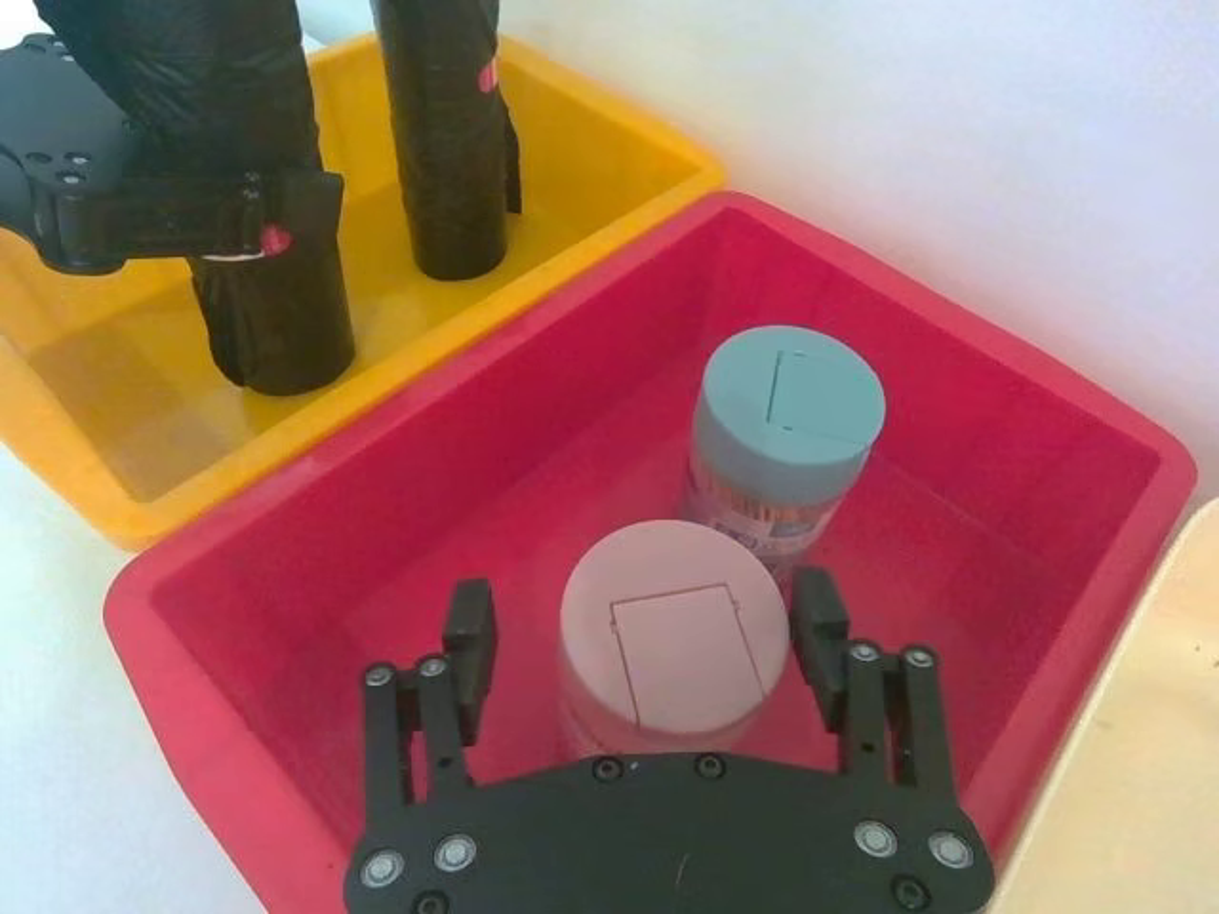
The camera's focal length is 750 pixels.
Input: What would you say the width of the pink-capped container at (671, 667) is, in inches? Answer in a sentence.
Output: The real-world width of the pink-capped container at (671, 667) is close to 1.9in.
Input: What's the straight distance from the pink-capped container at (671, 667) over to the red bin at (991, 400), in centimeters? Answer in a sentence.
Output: The estimated distance from the red bin at (991, 400) to the pink-capped container at (671, 667) is 15.4cm.
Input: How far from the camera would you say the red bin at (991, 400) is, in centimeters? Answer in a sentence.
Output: From the viewpoint of this photo, the red bin at (991, 400) is 24.0cm away.
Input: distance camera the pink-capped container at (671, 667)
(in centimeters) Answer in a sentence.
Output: Measured from the camera, the pink-capped container at (671, 667) is 15.1cm away.
